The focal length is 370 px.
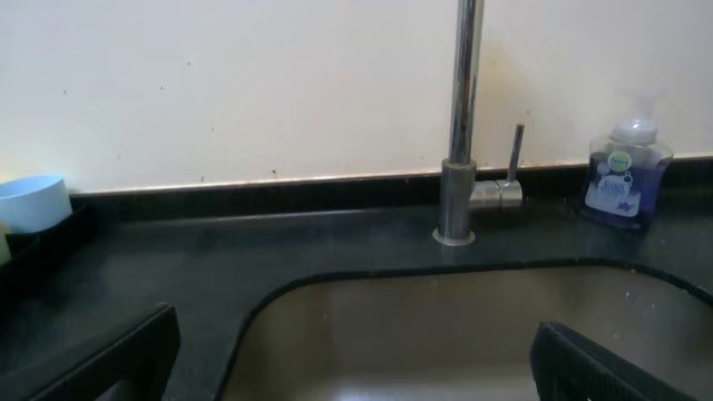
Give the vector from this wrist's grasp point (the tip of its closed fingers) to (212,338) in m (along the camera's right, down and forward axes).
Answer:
(-0.120, 0.078, 0.208)

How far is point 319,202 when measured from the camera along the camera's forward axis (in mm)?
502

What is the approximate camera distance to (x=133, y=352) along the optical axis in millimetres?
78

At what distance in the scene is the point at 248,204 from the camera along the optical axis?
1.645ft

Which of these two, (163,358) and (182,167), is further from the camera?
(182,167)

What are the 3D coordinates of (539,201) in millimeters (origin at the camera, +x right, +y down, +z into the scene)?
(256, -4, 504)

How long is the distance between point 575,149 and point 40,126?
0.717m

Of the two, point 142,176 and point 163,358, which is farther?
point 142,176

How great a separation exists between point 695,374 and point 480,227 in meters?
0.233

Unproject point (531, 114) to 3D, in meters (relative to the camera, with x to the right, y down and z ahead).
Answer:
(0.236, -0.120, 0.483)

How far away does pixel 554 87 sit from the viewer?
470 millimetres

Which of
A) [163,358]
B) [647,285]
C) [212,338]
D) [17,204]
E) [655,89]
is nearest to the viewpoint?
[163,358]

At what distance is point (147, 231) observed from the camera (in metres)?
0.483

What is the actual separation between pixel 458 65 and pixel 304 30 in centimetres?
19.3

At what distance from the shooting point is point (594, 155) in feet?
1.456

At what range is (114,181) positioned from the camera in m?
0.503

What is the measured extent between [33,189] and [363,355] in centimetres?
46.2

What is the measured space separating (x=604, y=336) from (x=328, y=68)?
17.47 inches

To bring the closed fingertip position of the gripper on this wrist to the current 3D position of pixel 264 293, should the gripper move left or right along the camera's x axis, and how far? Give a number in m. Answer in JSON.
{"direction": "left", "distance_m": 0.088}

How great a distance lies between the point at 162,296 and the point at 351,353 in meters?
0.212

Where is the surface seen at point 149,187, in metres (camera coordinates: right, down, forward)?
(-0.284, -0.023, 0.504)

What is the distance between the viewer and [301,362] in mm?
386

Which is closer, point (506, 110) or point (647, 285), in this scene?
point (647, 285)

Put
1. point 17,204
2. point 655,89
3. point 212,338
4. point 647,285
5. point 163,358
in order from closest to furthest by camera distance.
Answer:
point 163,358 < point 212,338 < point 647,285 < point 17,204 < point 655,89

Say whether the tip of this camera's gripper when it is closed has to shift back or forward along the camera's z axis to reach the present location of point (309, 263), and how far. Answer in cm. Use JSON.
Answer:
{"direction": "forward", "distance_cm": 29.9}

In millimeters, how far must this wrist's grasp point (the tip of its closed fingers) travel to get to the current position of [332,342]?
325

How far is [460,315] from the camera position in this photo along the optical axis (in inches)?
15.84
